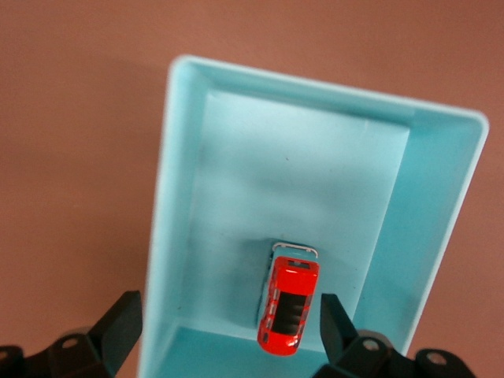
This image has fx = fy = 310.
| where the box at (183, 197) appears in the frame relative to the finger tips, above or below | above |
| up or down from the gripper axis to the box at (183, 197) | up |
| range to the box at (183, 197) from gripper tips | 0.170 m |
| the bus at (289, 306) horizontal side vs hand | right |
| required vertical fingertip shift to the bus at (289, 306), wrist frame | down: 0.078 m |
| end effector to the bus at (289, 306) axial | 0.143 m |
